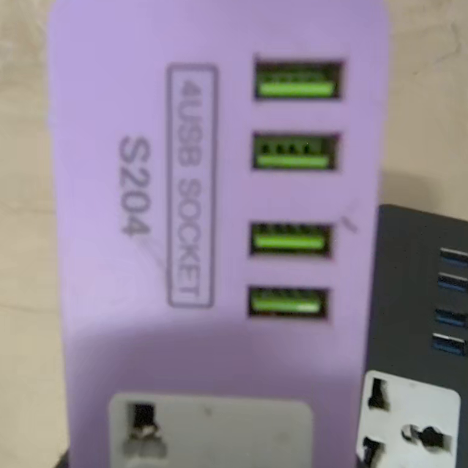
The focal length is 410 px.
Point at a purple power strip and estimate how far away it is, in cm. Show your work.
Position in the image: (161, 32)
Edge pixels: (60, 279), (370, 279)
Apparent size = 370 − 60 = 310 px
Actual size ≈ 4.6 cm
Depth = focal length × actual size ÷ apparent size = 410 × 4.6 ÷ 310 = 6.1 cm
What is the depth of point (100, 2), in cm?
5.7
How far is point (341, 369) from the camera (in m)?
0.063
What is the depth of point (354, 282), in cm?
6.1
